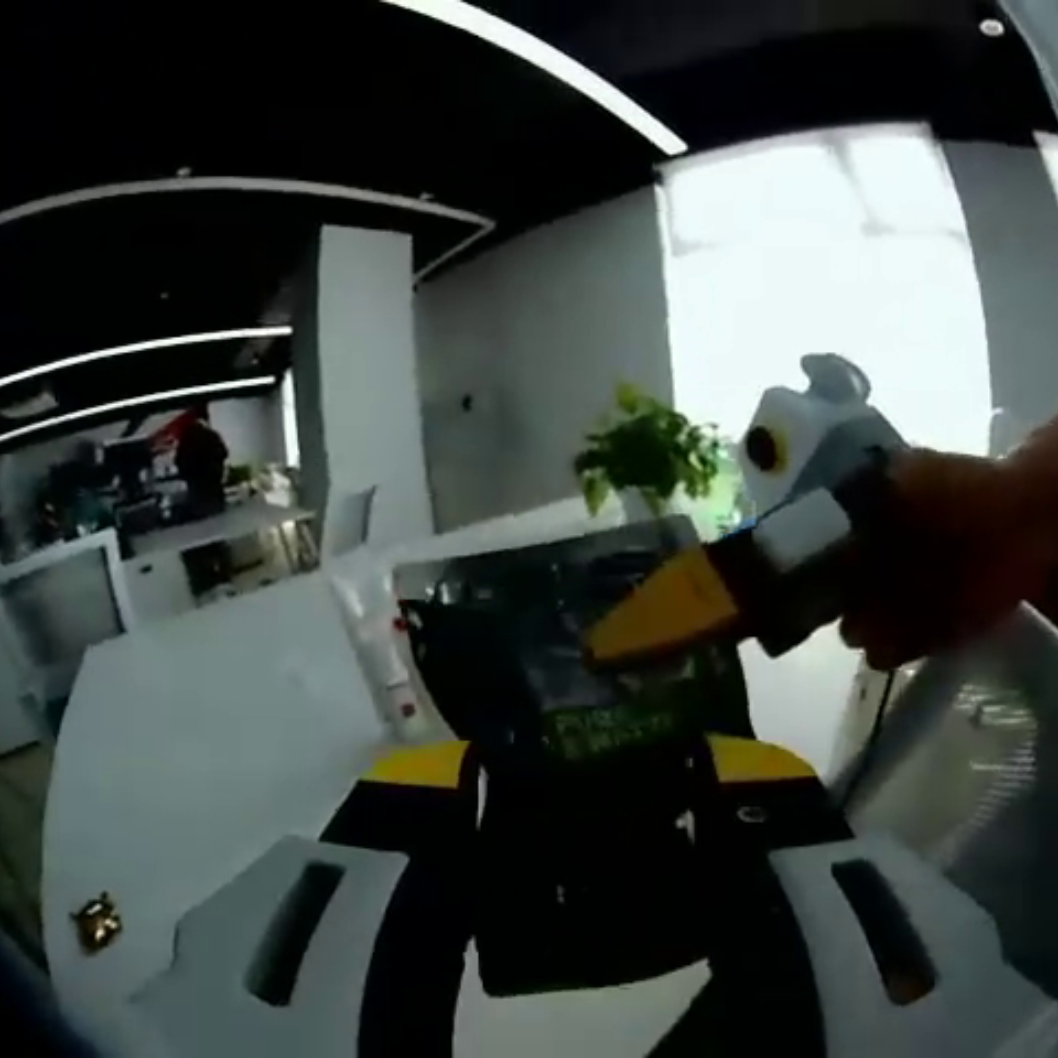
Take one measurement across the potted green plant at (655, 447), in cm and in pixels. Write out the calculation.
Real span ~ 27.6 cm
Endpoints: (625, 507), (674, 410)
Apparent span = sqrt((674 - 625)**2 + (507 - 410)**2) = 109 px
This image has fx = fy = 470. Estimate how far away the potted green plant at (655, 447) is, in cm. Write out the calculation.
Distance from the camera = focal length * real span / apparent span = 470 * 27.6 / 109 = 119.0 cm
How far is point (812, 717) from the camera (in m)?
0.405
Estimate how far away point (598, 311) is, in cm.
272.2
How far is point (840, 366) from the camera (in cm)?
19.3
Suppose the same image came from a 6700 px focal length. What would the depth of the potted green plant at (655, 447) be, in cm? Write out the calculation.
Distance from the camera = focal length * real span / apparent span = 6700 * 27.6 / 109 = 1696.5 cm
